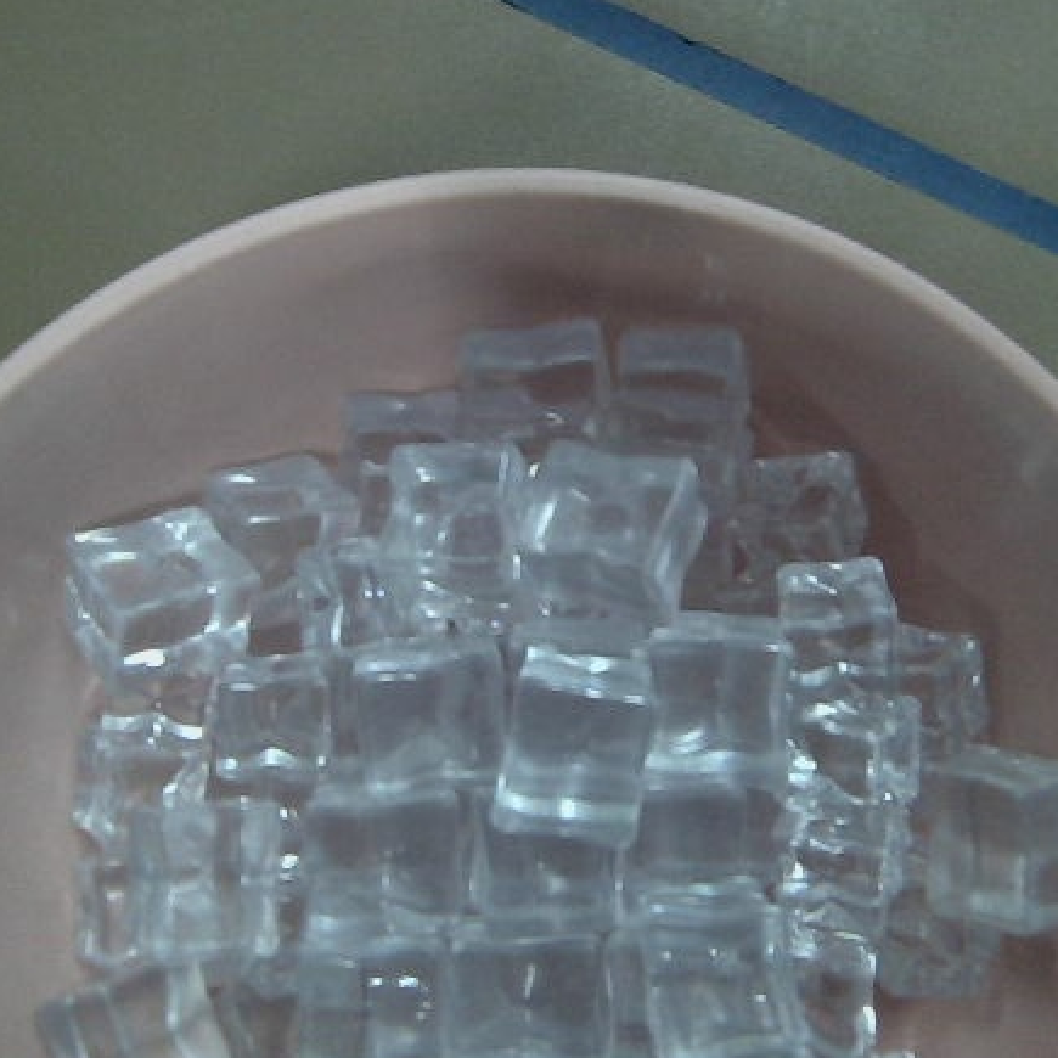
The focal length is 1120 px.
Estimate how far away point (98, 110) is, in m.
0.24
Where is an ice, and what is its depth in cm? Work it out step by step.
Location: (1015, 828)
Opposite edges: (1019, 752), (1019, 932)
Span in pixels = 932 - 752 = 180 px
True span ≈ 2.9 cm
Depth = focal length × true span / span in pixels = 1120 × 2.9 / 180 = 18.0 cm
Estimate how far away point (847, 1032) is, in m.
0.19
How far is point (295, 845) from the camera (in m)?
0.19
